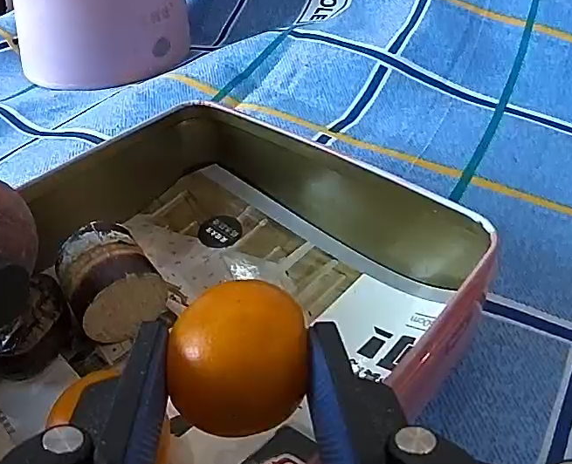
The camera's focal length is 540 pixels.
From the camera, how far is pixel <206, 242> (cm)?
around 22.5 centimeters
Does pixel <196, 334> or pixel <327, 283> sit farther from the camera?
pixel <327, 283>
how far between pixel <152, 406> and pixel <561, 189>
Measure in cm.
around 23.6 centimeters
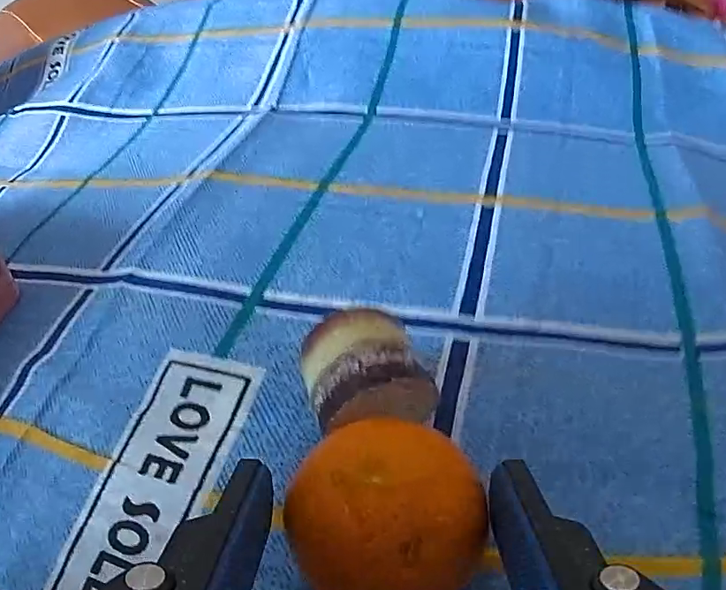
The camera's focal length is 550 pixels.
From the camera, how far is pixel <290, 215> (cm)?
around 23.9 centimeters
Does pixel <199, 64> or pixel <303, 418> sit farther from the camera?
pixel <199, 64>
how far between pixel <690, 113> and pixel <60, 82>
Measure in cm.
around 46.1 centimeters
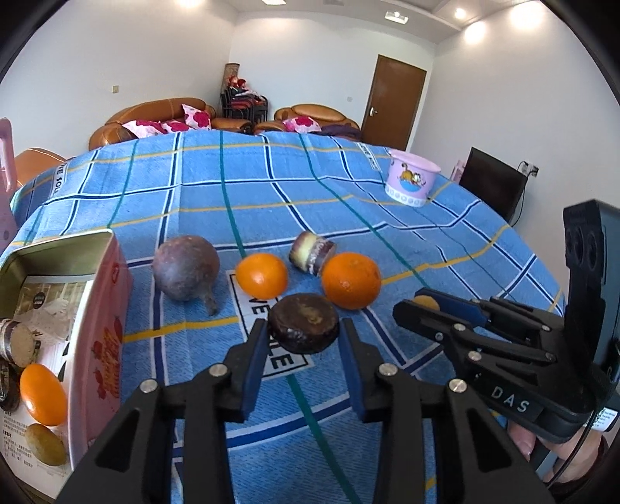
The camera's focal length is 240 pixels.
From the camera, how far is pixel <229, 392> (cm)?
around 7.0 centimeters
Does pixel <477, 367> or pixel <337, 89> sit farther from the camera?
pixel <337, 89>
how far between pixel <333, 296> and pixel <381, 114>
Measure in cm.
around 434.6 centimeters
